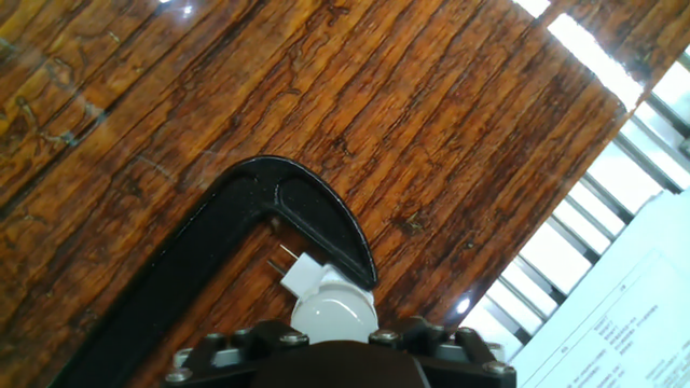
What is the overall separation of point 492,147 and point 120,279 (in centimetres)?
29.8

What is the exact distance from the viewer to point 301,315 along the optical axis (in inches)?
9.32

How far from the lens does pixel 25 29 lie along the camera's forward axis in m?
0.371

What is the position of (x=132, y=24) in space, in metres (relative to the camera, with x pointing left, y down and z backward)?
(0.164, -0.126, -0.372)

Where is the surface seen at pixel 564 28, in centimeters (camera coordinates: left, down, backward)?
(-16.4, -12.2, -37.1)

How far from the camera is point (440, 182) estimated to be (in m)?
0.368

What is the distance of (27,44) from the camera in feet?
1.216

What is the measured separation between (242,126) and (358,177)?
0.096m

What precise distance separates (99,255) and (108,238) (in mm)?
14

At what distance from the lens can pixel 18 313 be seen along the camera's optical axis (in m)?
0.367

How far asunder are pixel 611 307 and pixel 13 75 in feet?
1.584

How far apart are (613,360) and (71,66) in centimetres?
46.3

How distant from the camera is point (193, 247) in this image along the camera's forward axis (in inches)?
14.09

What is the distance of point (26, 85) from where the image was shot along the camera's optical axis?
0.370 meters

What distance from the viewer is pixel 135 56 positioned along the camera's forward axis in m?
0.371

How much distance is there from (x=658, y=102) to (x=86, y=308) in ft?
1.502

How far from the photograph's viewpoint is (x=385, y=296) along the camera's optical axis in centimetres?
36.7

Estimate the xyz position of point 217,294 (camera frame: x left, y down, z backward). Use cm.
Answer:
(9.8, 7.9, -36.7)
